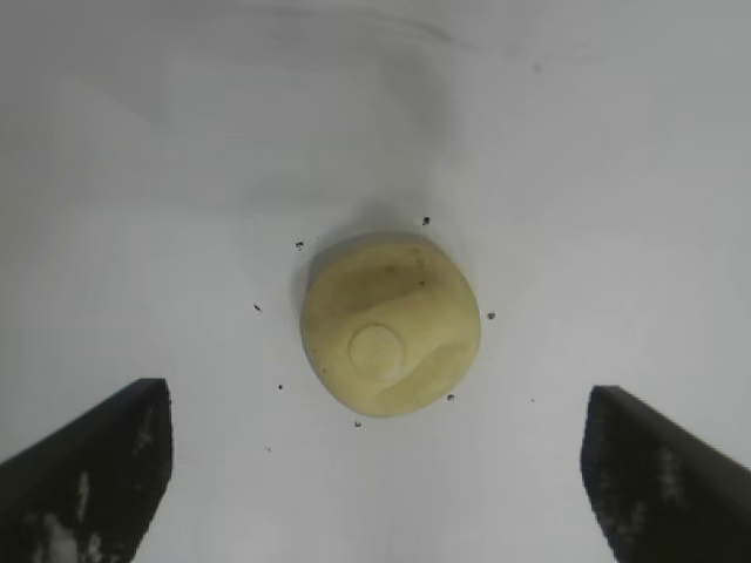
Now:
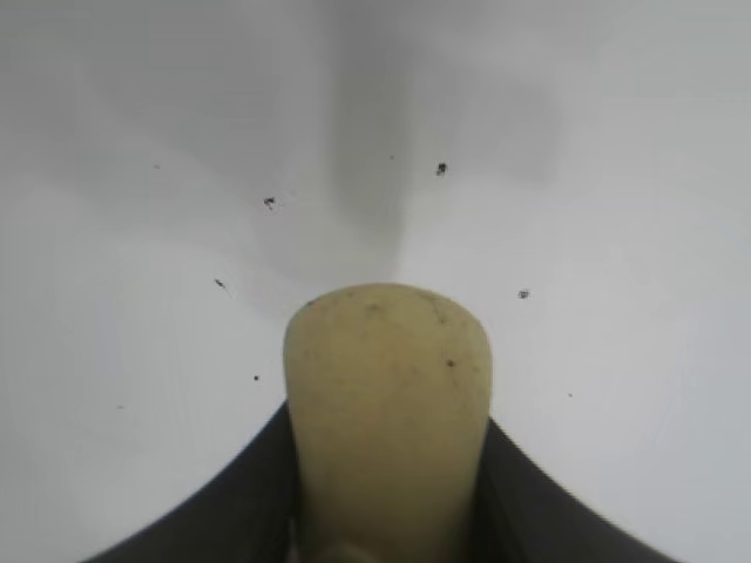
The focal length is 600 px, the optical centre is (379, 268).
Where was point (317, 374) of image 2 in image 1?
moved
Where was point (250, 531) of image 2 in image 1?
on the gripper
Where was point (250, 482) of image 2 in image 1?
on the gripper
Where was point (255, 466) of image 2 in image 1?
on the gripper
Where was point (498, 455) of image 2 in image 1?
on the gripper
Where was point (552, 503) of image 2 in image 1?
on the gripper
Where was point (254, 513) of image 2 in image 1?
on the gripper
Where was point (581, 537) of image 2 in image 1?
on the gripper
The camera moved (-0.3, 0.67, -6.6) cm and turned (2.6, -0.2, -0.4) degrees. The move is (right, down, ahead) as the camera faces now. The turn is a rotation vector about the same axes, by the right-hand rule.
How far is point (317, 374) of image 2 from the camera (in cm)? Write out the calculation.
Same point in image 1: it moved, so can't triangulate
Depth ≈ 10.7 cm
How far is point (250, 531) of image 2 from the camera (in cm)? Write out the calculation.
Same point in image 1: it moves with the camera, so can't triangulate
Depth ≈ 6.9 cm
